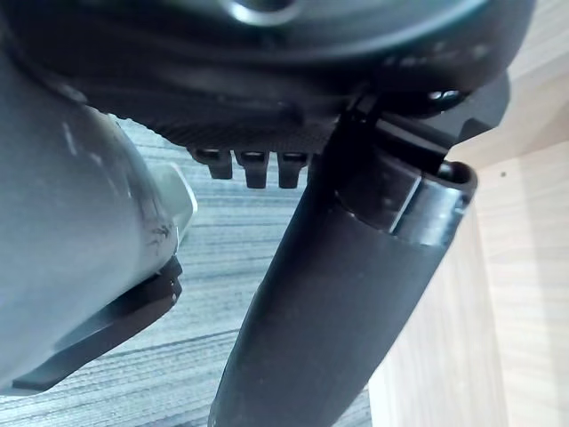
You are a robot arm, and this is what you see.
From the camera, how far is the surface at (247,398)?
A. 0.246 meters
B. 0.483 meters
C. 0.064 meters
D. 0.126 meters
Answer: C
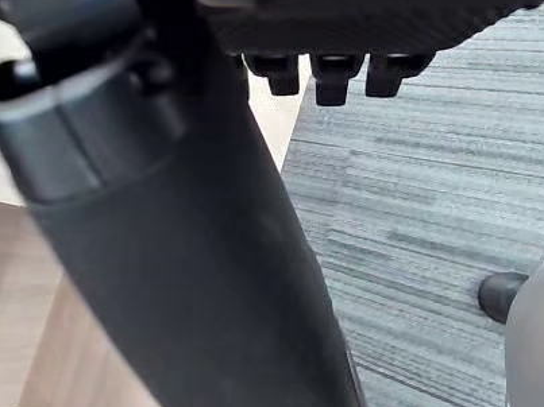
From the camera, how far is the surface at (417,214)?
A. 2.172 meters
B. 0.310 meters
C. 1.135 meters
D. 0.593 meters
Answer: D
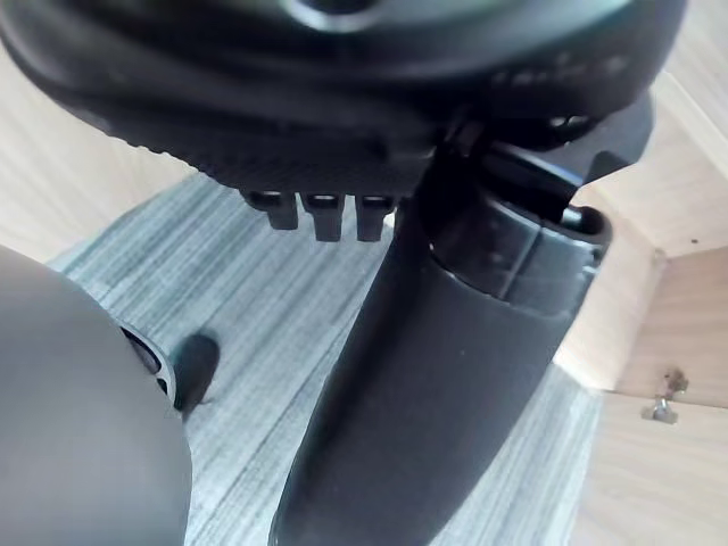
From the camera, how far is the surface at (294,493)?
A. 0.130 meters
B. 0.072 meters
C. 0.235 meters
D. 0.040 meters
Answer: B
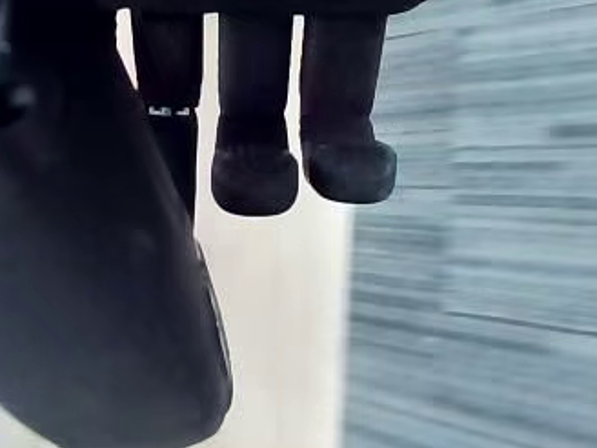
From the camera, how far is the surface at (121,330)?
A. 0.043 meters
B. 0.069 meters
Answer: B
